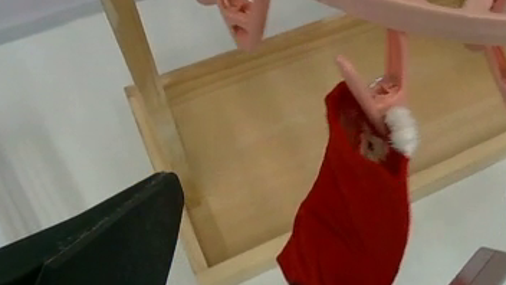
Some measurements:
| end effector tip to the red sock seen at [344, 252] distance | 17 centimeters |
